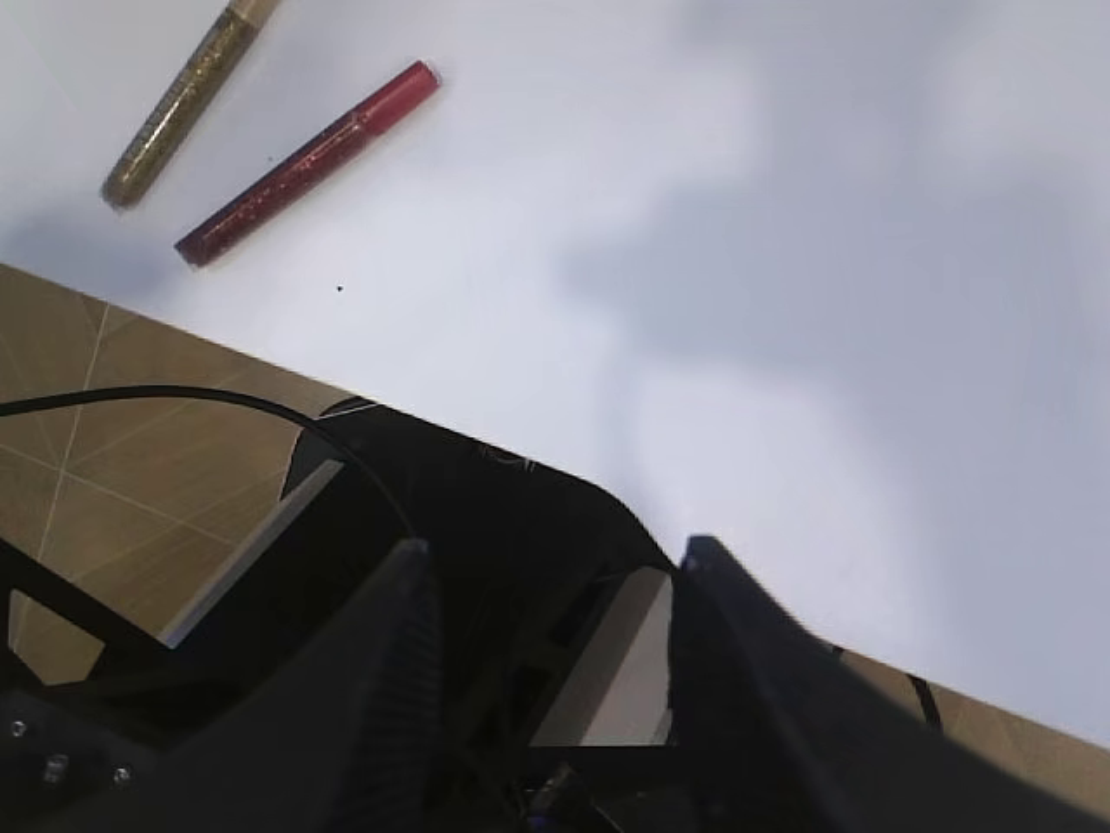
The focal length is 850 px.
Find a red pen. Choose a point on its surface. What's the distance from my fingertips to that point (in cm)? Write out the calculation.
Where the fingertips would meet: at (549, 563), depth ≈ 12.1 cm
Red pen: at (368, 120), depth ≈ 33.8 cm
Ahead = object depth - fingertip depth = 33.8 - 12.1 = 21.7 cm
Right of the fingertips ≈ -7.4 cm
Down from the fingertips ≈ -13.0 cm
Straight-line distance = √(ahead² + right² + down²) = √(21.7² + (-7.4)² + (-13.0)²) = 26.4 cm
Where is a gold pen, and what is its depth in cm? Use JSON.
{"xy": [229, 39], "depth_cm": 35.2}
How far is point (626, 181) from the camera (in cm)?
32.5
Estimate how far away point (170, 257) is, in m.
0.37
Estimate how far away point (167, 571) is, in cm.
127.1
